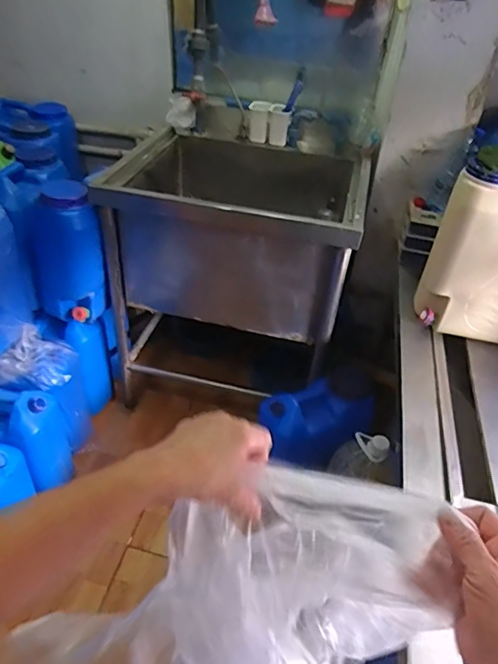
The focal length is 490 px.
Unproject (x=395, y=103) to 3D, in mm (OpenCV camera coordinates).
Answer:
(454, -707, 1526)

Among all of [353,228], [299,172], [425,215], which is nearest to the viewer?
[353,228]

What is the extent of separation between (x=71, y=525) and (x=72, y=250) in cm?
121.6

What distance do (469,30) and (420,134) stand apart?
28.9 centimetres

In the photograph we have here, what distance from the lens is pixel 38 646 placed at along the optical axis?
52.2cm

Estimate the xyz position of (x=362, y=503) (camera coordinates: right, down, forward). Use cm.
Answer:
(9.6, 14.5, 41.6)

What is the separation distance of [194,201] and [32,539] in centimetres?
113.3

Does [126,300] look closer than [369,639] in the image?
No

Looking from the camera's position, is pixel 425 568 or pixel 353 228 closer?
pixel 425 568

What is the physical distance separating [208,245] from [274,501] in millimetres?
1117

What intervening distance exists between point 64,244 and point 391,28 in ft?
4.126

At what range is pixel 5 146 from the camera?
1.624 m

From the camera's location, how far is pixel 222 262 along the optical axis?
149.5 centimetres

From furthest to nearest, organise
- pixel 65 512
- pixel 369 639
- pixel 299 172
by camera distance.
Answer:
pixel 299 172, pixel 369 639, pixel 65 512

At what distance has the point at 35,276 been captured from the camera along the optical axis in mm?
1503

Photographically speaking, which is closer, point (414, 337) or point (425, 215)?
point (414, 337)

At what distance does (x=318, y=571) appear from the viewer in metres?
0.426

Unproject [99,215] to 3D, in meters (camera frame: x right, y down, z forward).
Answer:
(-0.416, -0.323, 1.369)

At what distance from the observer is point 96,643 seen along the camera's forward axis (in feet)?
1.619

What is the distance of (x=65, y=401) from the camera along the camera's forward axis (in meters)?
1.523

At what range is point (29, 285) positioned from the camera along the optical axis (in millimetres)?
1516

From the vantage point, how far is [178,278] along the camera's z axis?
156.3cm

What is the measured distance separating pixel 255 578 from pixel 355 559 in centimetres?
10.5
